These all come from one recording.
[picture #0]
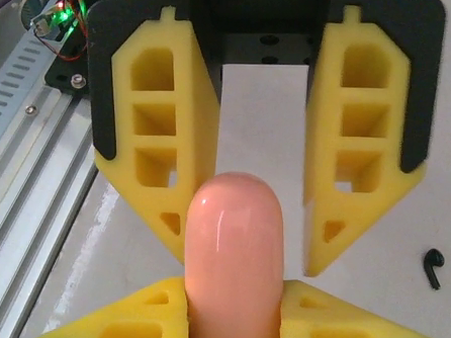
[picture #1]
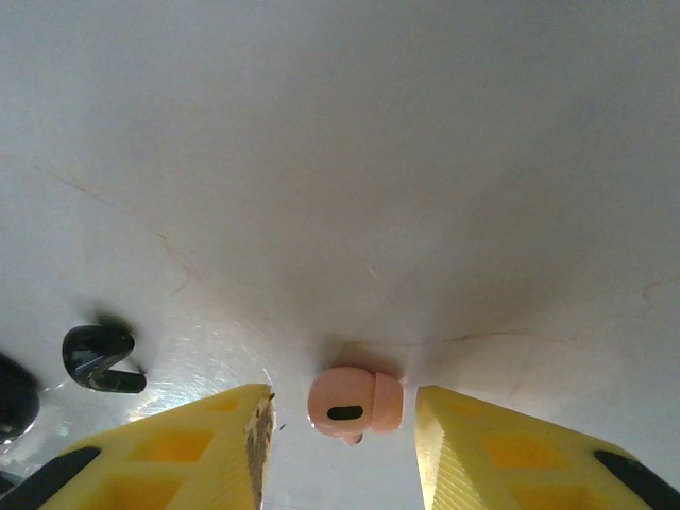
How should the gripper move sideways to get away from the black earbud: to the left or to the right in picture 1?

right

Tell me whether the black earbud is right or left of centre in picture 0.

right

